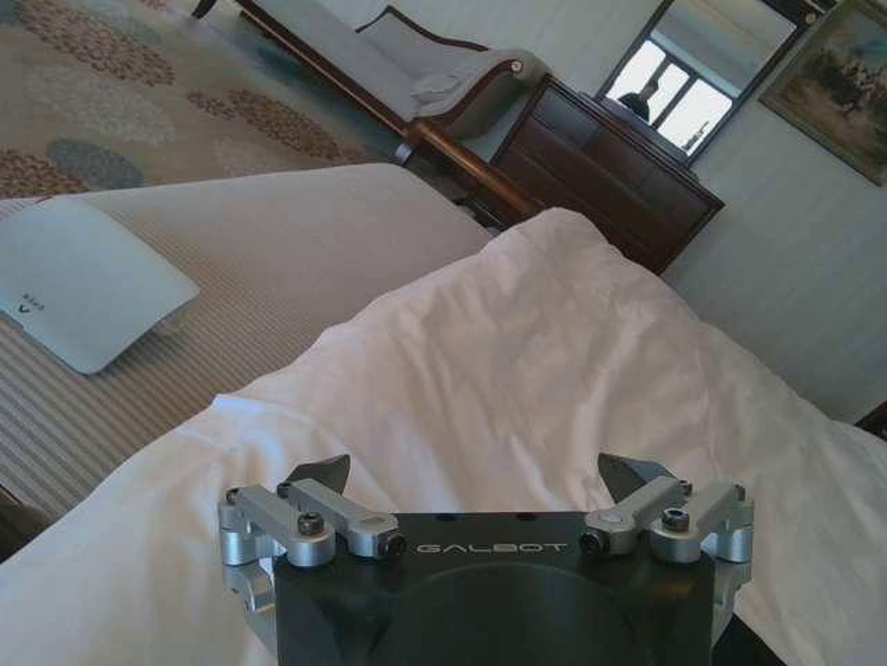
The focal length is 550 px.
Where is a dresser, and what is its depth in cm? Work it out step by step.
Pixel: (574, 156)
Opposite edges: (520, 117), (691, 239)
Apparent span = √((691 - 520)² + (239 - 117)²) = 210 px
Real span ≈ 108.6 cm
Depth = focal length · real span / apparent span = 550 · 108.6 / 210 = 284.4 cm
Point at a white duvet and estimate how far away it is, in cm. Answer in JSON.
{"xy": [476, 391], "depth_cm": 55.3}
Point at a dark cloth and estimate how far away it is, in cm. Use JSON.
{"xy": [629, 100], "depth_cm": 304.3}
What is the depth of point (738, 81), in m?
2.848
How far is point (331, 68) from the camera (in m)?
2.885
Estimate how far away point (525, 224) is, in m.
1.174
